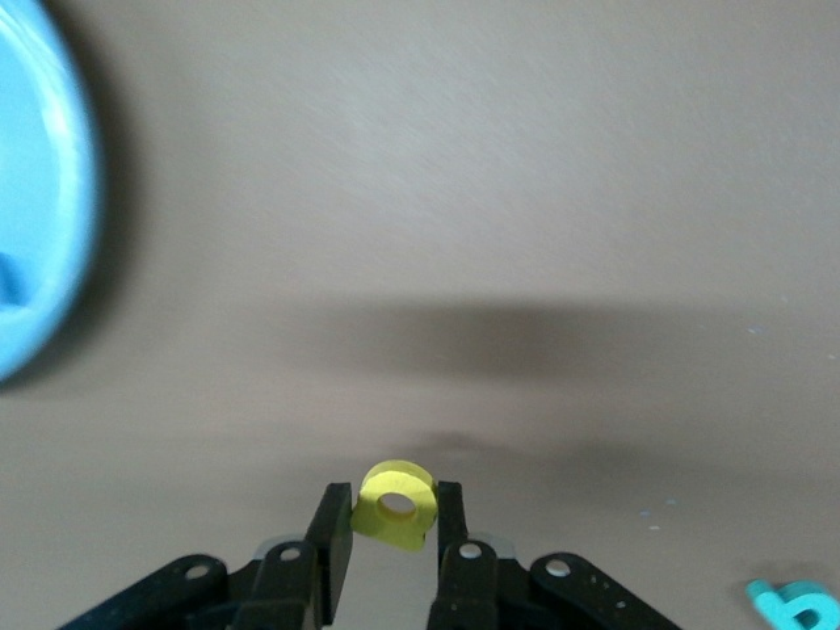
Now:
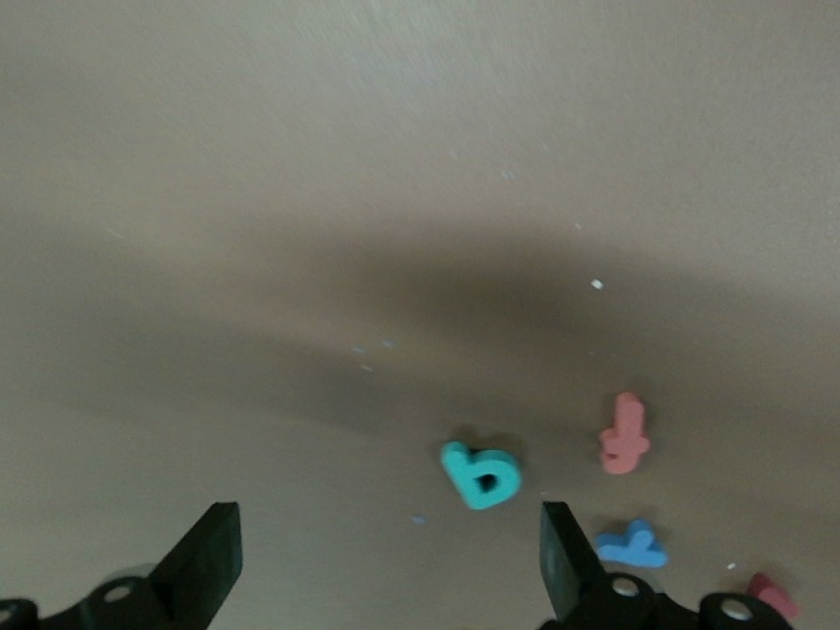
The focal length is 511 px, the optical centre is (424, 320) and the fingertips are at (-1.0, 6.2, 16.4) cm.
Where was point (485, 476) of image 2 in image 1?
[803, 612]
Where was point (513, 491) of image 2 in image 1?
[836, 622]
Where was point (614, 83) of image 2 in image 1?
out of view
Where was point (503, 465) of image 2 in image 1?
[818, 597]
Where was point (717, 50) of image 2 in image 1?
out of view
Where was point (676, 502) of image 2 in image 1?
out of view
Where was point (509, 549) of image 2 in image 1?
out of view
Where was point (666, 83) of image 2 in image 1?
out of view
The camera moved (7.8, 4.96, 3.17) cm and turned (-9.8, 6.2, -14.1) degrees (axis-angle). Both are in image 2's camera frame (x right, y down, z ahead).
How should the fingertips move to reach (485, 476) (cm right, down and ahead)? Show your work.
Match in image 1: (803, 612)
Lens distortion: small
Without the rotation = (803, 612) rotated by (9.8, -6.2, 14.1) degrees = (638, 556)
Parallax in x = 638 - 485 = 153 px
Pixels from centre = 638 - 424 = 214 px
Depth = (focal length * move right - pixels from centre * move ahead) / parallax = (511 * 7.8 - 214 * 3.17) / 153 = (3985.8 - 678.38) / 153 = 3307.42 / 153 = 21.6 cm
Right of the camera = (x - centre x) * depth / focal length = (485 - 424) * 21.6 / 511 = 2.6 cm
Down from the camera = (y - centre y) * depth / focal length = (476 - 320) * 21.6 / 511 = 6.6 cm
Offset = (right, down, depth) - fingertips = (2.6, 6.6, 21.6) - (-1.0, 6.2, 16.4) = (3.6, 0.4, 5.2) cm
Would closing now pinch that exact spot? no
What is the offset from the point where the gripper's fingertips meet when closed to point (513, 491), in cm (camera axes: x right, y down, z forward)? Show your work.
Match in image 1: (836, 622)
Lens distortion: small
Without the rotation = (836, 622) rotated by (9.8, -6.2, 14.1) degrees = (661, 569)
Parallax in x = 661 - 513 = 148 px
Pixels from centre = 661 - 424 = 237 px
Depth = (focal length * move right - pixels from centre * move ahead) / parallax = (511 * 7.8 - 237 * 3.17) / 148 = (3985.8 - 751.29) / 148 = 3234.51 / 148 = 21.9 cm
Right of the camera = (x - centre x) * depth / focal length = (513 - 424) * 21.9 / 511 = 3.8 cm
Down from the camera = (y - centre y) * depth / focal length = (491 - 320) * 21.9 / 511 = 7.3 cm
Offset = (right, down, depth) - fingertips = (3.8, 7.3, 21.9) - (-1.0, 6.2, 16.4) = (4.8, 1.1, 5.5) cm
Would closing now pinch that exact spot? no
